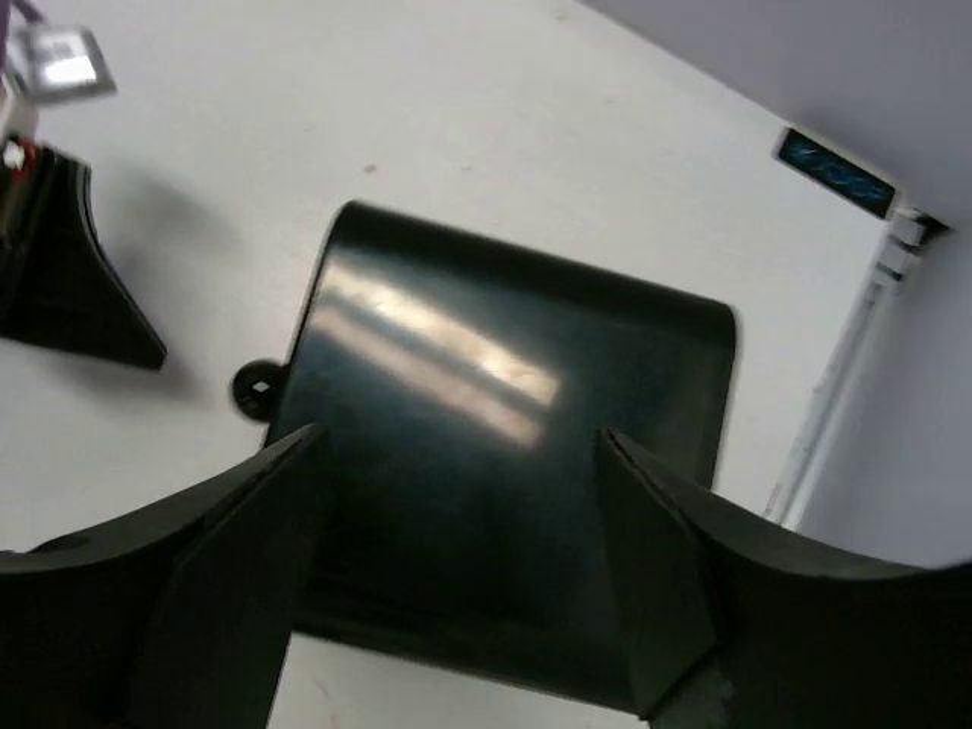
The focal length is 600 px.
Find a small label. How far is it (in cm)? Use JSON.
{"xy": [798, 152], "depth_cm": 48.7}
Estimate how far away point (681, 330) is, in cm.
26.3
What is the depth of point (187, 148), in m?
0.441
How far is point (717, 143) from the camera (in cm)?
48.2
